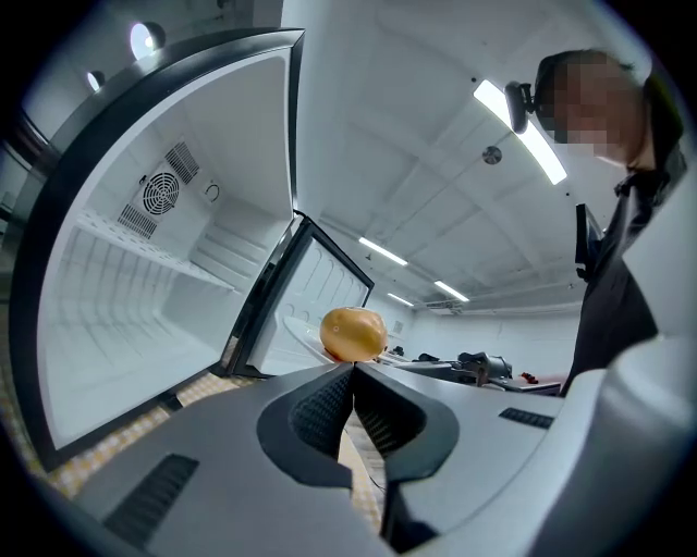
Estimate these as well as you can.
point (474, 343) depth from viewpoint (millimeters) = 4374
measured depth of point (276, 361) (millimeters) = 406
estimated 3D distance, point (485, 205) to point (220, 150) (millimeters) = 3762
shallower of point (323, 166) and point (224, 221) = point (224, 221)
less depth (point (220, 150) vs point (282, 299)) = point (220, 150)
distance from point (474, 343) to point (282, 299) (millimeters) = 6086
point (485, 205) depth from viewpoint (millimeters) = 2444
